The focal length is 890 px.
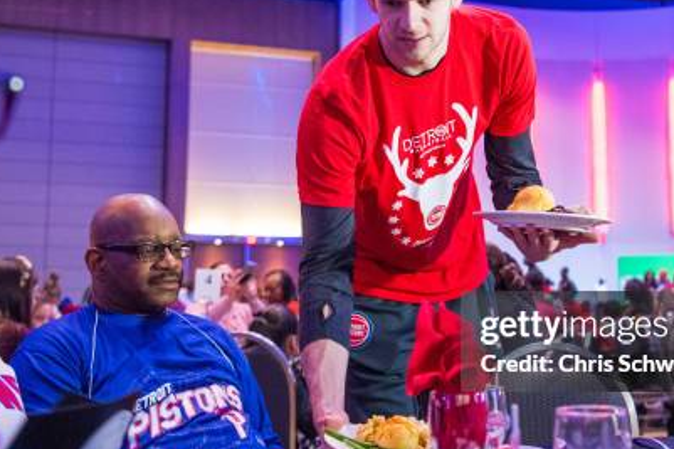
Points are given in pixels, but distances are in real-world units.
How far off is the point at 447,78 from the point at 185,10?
36.5 ft

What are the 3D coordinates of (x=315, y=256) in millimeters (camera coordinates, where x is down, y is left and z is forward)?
(72, 49, 2000)

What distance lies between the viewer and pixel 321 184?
2.00m

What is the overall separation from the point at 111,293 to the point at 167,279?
0.15 meters

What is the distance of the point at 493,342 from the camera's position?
6.99ft

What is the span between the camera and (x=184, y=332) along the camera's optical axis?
2.31 m

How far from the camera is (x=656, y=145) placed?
12893 mm

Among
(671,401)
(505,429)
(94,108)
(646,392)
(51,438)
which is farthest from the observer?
(94,108)

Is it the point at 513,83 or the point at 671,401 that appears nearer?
the point at 513,83

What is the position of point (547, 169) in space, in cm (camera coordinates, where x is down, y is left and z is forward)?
(-81, -306, 1282)

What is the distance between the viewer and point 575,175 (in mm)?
12941

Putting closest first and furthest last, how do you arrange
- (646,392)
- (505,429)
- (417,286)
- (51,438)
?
1. (51,438)
2. (505,429)
3. (417,286)
4. (646,392)

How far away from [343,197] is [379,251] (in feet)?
0.61

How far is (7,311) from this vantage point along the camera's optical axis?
319cm

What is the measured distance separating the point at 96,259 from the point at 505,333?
240 centimetres

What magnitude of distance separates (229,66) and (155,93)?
1126mm

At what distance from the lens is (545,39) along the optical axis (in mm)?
13055

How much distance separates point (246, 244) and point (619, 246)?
5464mm

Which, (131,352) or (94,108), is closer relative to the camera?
(131,352)

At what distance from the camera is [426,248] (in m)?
2.13

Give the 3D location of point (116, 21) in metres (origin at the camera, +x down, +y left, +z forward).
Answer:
(-2.84, 3.07, 12.51)

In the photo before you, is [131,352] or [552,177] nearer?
[131,352]

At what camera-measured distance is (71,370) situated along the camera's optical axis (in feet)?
6.88
